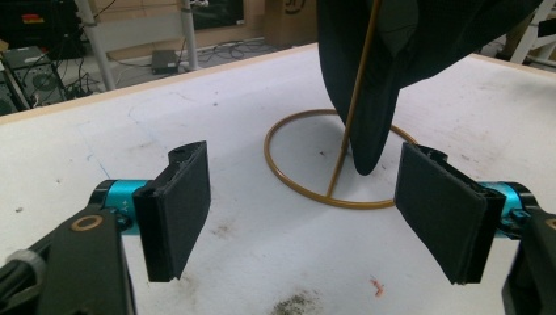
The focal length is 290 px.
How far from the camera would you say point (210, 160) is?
274 millimetres

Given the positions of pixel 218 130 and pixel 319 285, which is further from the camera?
pixel 218 130

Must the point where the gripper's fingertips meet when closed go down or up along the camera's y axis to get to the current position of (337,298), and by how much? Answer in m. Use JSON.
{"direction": "down", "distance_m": 0.077}

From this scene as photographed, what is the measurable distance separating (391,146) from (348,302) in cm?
19.1

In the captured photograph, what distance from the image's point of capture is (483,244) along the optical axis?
0.240 ft

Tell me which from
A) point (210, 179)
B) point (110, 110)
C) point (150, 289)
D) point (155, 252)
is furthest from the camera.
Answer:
point (110, 110)

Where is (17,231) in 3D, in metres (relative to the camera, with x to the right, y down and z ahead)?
(-0.180, 0.051, 0.195)

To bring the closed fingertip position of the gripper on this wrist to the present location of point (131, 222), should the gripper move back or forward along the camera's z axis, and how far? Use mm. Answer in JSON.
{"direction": "back", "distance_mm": 35}

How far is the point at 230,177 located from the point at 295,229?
0.078m

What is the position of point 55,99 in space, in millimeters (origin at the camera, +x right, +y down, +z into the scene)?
(-1130, -298, 1433)

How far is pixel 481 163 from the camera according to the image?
11.52 inches

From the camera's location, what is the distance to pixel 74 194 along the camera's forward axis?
0.226 m

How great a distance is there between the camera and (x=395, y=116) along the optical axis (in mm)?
375

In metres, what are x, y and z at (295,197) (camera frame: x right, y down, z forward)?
(0.015, 0.034, 0.241)

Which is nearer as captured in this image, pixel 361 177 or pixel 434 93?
pixel 361 177

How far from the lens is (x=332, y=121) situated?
1.153ft

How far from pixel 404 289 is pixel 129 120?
0.323 metres

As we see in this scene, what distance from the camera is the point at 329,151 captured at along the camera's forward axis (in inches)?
11.68

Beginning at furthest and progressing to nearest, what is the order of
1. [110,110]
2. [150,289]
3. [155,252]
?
[110,110] > [150,289] > [155,252]

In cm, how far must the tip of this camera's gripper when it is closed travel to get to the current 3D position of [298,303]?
9.5

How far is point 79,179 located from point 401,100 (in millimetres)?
407

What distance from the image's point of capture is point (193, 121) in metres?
0.338

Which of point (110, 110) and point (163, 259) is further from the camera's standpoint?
point (110, 110)

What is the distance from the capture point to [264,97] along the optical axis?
0.407 meters

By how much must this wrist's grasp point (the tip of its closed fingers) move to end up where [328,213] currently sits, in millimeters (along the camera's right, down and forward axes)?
(31, 37, 114)

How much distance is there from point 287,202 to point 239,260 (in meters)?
0.065

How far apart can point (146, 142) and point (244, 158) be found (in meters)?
0.106
